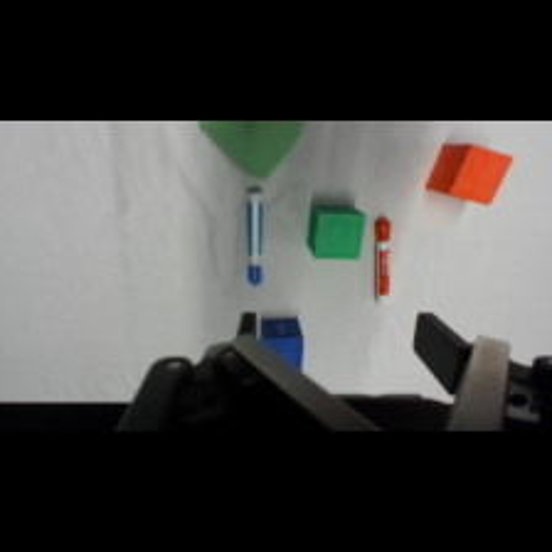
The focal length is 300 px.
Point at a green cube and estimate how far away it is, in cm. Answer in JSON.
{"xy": [333, 232], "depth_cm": 34.5}
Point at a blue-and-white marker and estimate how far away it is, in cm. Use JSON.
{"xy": [255, 195], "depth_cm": 35.8}
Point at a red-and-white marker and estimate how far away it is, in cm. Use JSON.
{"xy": [383, 225], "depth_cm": 38.5}
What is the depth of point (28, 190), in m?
0.350
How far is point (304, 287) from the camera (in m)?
0.423
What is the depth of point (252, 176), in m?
0.363
